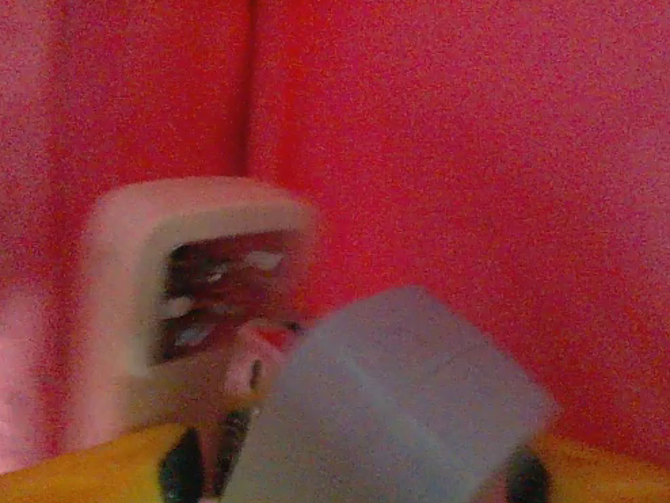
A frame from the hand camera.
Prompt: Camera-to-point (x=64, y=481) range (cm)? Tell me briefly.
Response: 7.2 cm from the camera.

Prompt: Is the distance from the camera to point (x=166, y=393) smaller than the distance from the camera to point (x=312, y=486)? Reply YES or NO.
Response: NO

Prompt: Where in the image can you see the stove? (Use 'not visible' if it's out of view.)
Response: not visible

